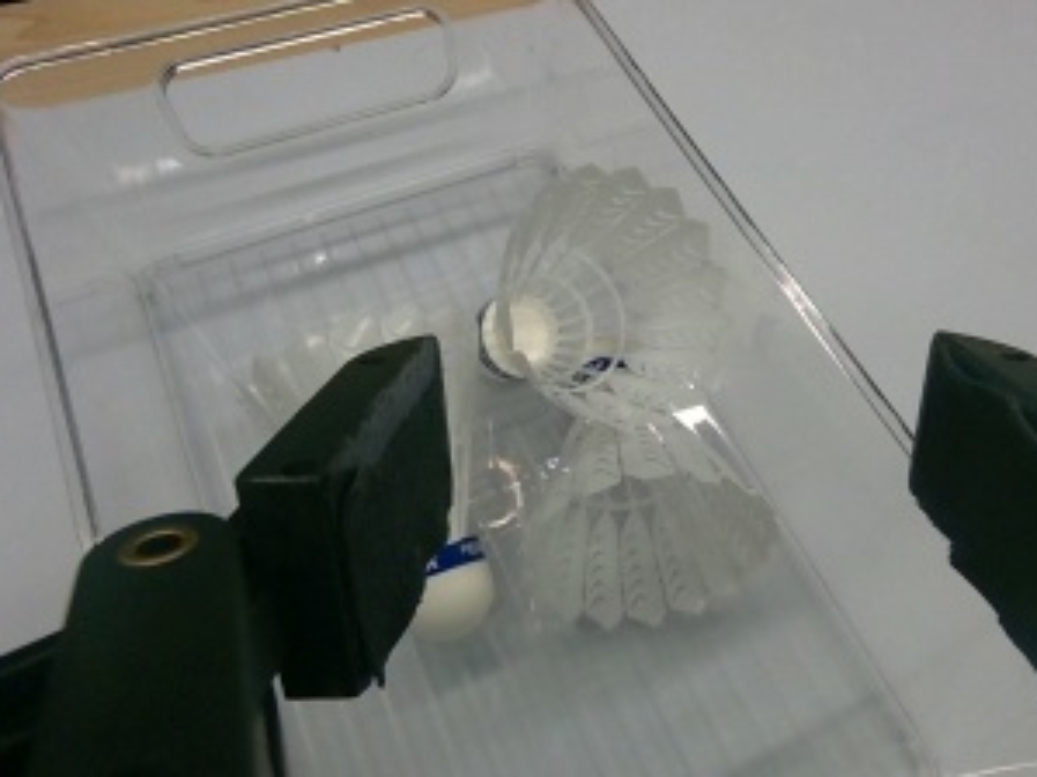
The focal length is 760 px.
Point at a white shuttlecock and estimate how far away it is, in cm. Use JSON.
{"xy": [601, 317], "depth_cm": 21.0}
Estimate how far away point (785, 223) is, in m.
0.291
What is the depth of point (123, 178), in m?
0.270
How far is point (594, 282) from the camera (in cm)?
20.7
